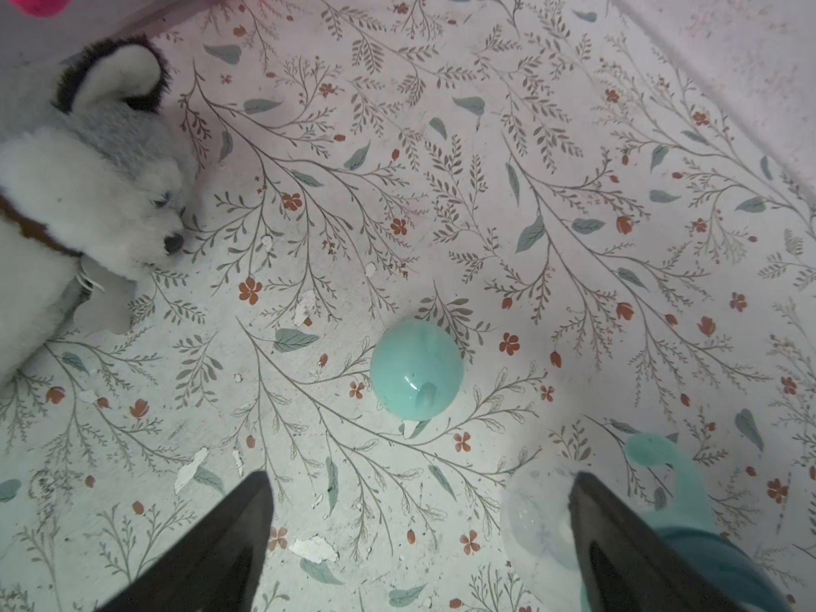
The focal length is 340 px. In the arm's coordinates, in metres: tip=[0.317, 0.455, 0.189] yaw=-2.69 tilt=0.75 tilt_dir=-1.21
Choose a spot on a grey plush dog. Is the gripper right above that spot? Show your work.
Grey plush dog: pixel (87, 160)
Spot straight below the gripper: (405, 440)
Error right in the picture ≈ -0.179 m
Error up in the picture ≈ 0.141 m
Picture right, in the arm's axes = (cos(yaw), sin(yaw)) = (cos(-2.69), sin(-2.69)) = (-0.900, -0.436)
Picture up, in the arm's axes = (-sin(yaw), cos(yaw)) = (0.436, -0.900)
Move = error right · picture right + error up · picture up = -0.179 · (-0.900, -0.436) + 0.141 · (0.436, -0.900) = (0.223, -0.049) m
New position = tip + move = (0.317, 0.455) + (0.223, -0.049) = (0.540, 0.406) m
Length of the move = √(0.223² + (-0.049)²) = 0.228 m
Lined up (within 0.02 m)? 0.228 ≥ 0.02, so no
